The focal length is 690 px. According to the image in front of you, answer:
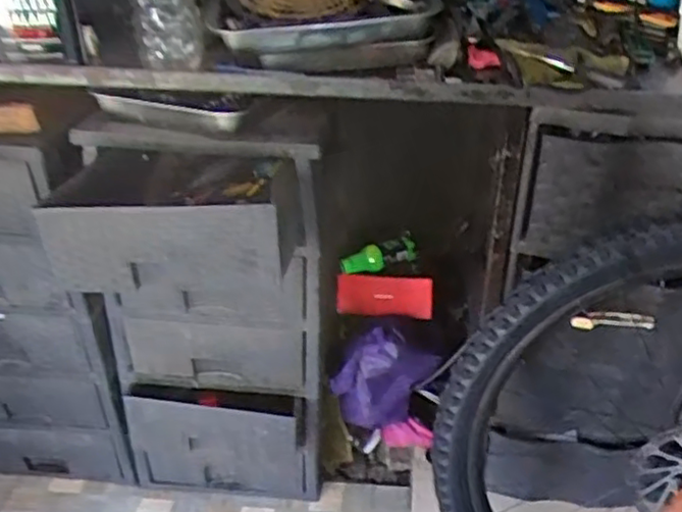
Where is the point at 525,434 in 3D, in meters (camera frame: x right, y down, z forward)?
(0.332, 0.322, 1.233)

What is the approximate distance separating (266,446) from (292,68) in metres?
0.68

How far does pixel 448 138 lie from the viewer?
1.37 meters

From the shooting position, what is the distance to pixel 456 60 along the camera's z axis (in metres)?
0.90

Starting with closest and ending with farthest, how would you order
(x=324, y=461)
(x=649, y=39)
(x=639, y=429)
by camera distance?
(x=649, y=39) → (x=639, y=429) → (x=324, y=461)

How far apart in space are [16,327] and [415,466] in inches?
30.71

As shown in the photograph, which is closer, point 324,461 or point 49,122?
point 49,122

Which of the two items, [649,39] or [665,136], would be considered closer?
[665,136]

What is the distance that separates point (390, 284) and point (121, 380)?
544mm

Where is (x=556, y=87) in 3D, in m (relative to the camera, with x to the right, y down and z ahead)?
(0.270, -0.212, 0.858)

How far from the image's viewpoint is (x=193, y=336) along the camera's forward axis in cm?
118.9

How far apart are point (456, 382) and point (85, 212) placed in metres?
0.55

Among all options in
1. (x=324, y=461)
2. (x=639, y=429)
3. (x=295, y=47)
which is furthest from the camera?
(x=324, y=461)

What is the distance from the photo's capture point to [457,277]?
1524 millimetres

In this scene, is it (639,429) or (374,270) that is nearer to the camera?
(639,429)

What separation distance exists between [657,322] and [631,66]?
36.5 centimetres

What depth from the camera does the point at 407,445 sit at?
1.45 m

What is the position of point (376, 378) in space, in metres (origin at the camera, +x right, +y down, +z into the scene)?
(0.067, 0.229, 1.293)

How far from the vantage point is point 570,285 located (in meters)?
0.92

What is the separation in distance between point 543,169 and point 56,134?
2.264ft

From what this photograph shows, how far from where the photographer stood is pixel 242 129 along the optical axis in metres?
1.04

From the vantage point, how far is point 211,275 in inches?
36.66

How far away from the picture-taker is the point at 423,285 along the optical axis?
1.39 m
